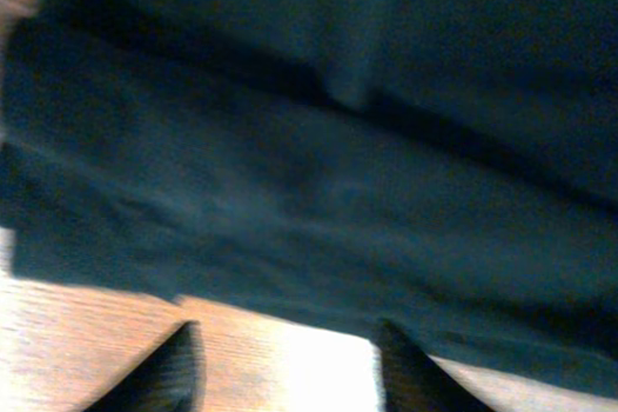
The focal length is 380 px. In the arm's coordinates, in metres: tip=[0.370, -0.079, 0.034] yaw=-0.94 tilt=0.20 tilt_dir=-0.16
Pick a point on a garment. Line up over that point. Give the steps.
Garment: pixel (209, 178)
Spot straight below the gripper: (271, 267)
Error right in the picture ~ -0.019 m
Error up in the picture ~ 0.032 m
Picture right, in the arm's axes = (cos(yaw), sin(yaw)) = (cos(-0.94), sin(-0.94)) = (0.590, -0.808)
Picture up, in the arm's axes = (-sin(yaw), cos(yaw)) = (0.808, 0.590)
Move = error right * picture right + error up * picture up = -0.019 * (0.590, -0.808) + 0.032 * (0.808, 0.590) = (0.015, 0.034) m
Goal = tip + move = (0.370, -0.079) + (0.015, 0.034) = (0.385, -0.045) m
Distance to move = sqrt(0.015**2 + 0.034**2) = 0.037 m
Lined up already (within 0.02 m)? 0.037 >= 0.02, so no
